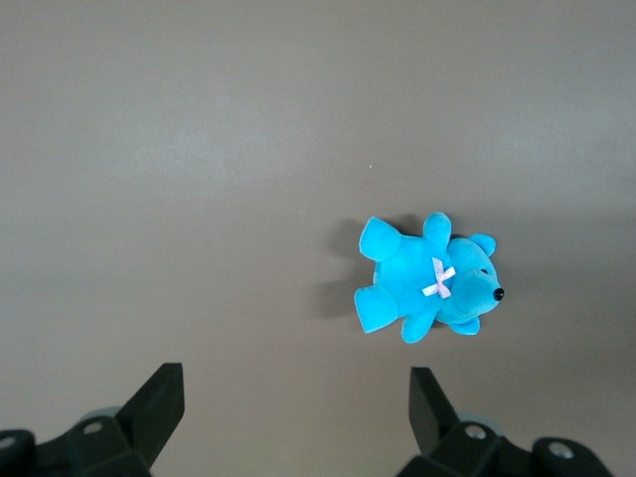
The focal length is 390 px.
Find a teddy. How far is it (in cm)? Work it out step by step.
Pixel: (427, 279)
Edges: (373, 282), (496, 271)
Size in pixels = sqrt((496 - 373)^2 + (282 - 271)^2) = 123 px
Physical size: about 16.0 cm
Depth = focal length * physical size / size in pixels = 390 * 16.0 / 123 = 50.7 cm
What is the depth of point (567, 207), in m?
0.526
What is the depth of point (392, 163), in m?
0.523
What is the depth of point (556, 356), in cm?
56.0
